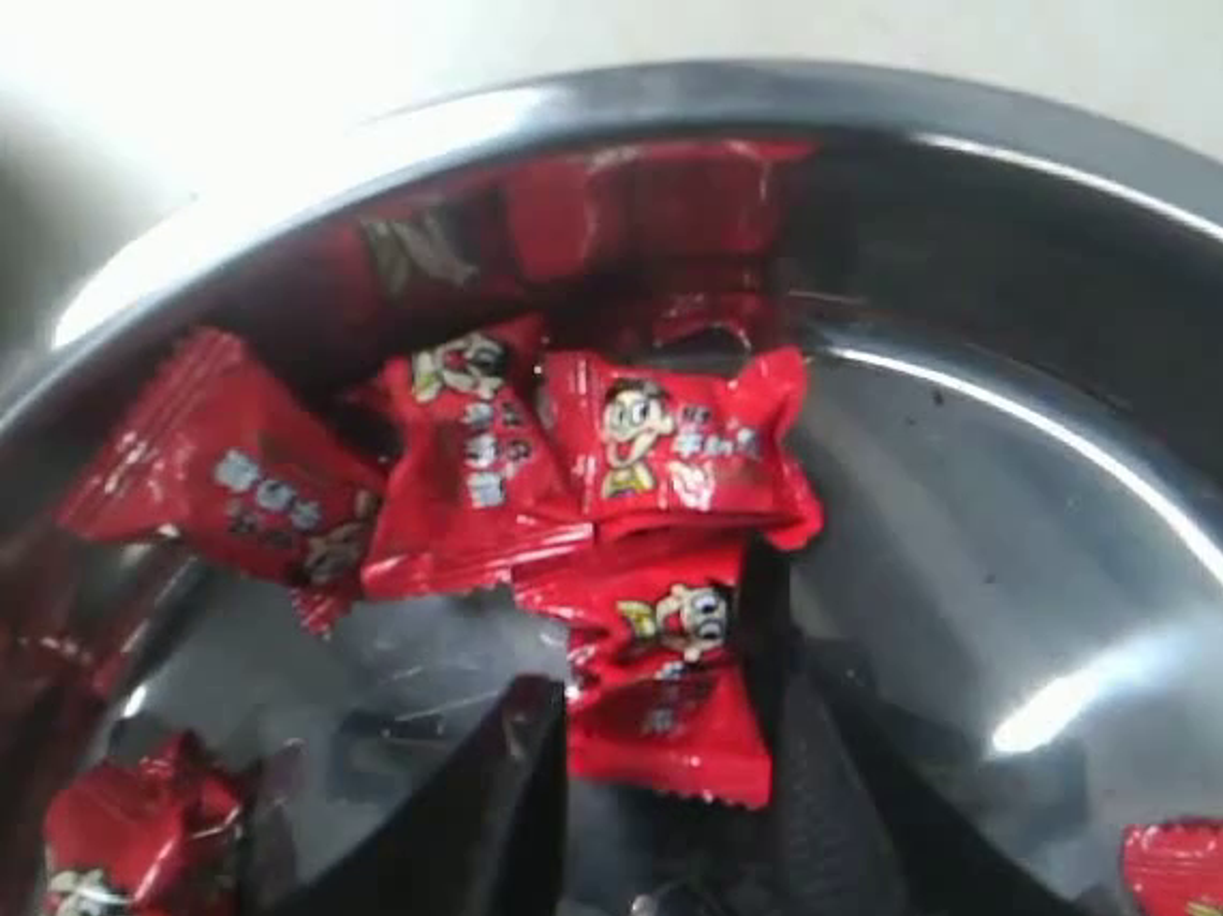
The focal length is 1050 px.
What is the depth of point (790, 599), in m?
0.14
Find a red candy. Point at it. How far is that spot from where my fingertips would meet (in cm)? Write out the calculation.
Where the fingertips would meet: pixel (679, 747), depth ≈ 12.0 cm
Red candy: pixel (666, 449), depth ≈ 13.2 cm
Forward = object depth - fingertip depth = 13.2 - 12.0 = 1.2 cm
Right of the fingertips ≈ -0.2 cm
Down from the fingertips ≈ -3.4 cm
Total distance = sqrt(forward^2 + right^2 + down^2) = sqrt(1.2^2 + (-0.2)^2 + (-3.4)^2) = 3.6 cm
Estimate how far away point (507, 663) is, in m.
0.14
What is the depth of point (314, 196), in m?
0.12
